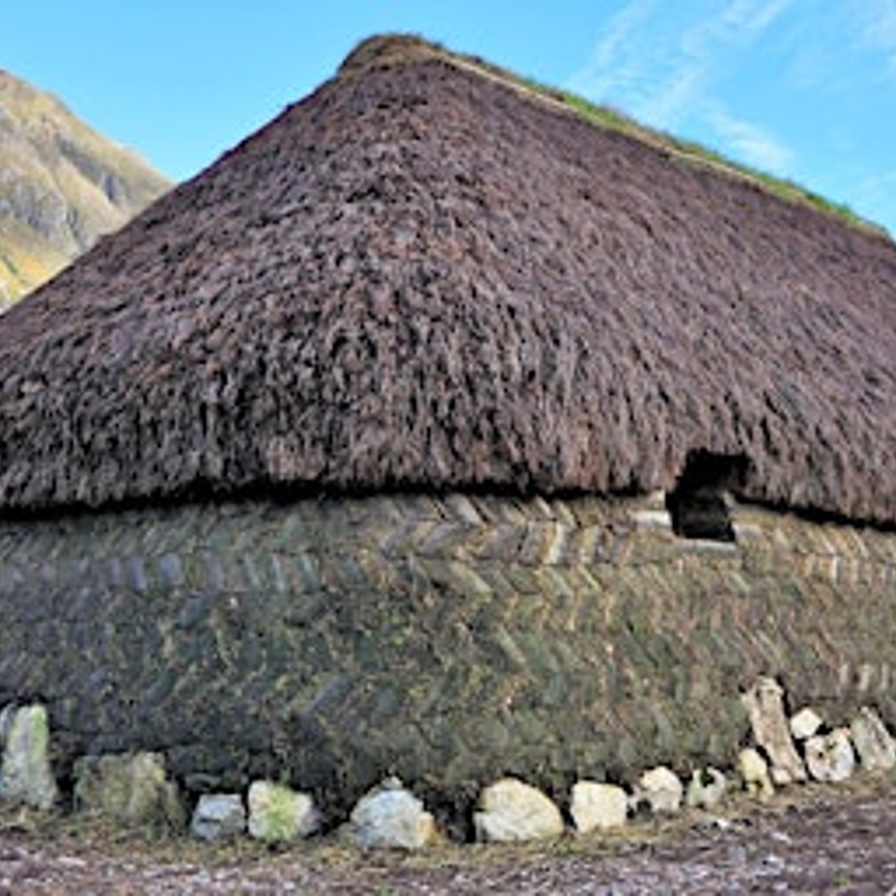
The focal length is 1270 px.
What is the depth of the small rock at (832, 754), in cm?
670.3
